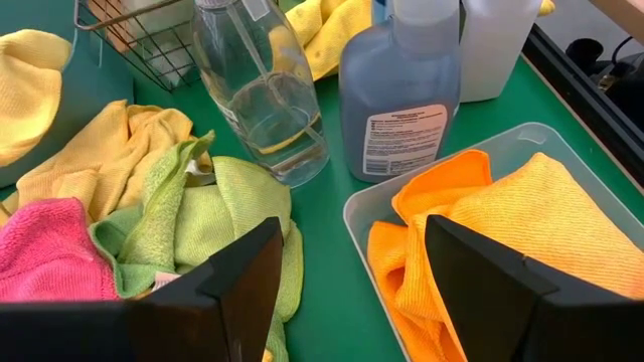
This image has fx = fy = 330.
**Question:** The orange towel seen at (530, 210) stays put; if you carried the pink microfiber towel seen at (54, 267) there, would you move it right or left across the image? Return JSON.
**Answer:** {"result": "right"}

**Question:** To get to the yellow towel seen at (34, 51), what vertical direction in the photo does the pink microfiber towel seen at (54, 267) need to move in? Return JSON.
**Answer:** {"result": "up"}

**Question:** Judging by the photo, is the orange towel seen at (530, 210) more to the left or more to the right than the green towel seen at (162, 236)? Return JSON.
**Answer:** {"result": "right"}

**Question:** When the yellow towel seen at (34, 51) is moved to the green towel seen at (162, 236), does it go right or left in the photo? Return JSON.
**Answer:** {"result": "right"}

